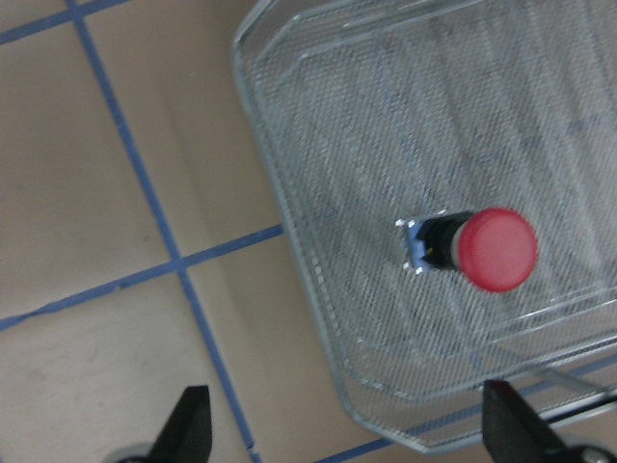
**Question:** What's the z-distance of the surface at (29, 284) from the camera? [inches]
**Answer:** 16.4 in.

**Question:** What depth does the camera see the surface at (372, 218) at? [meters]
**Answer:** 0.420 m.

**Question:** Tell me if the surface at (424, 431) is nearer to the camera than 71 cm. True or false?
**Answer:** True.

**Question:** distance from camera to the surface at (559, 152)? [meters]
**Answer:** 0.421 m.

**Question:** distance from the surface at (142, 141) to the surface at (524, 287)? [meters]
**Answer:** 0.386 m.

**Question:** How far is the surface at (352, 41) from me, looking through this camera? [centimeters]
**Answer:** 39.9 cm.

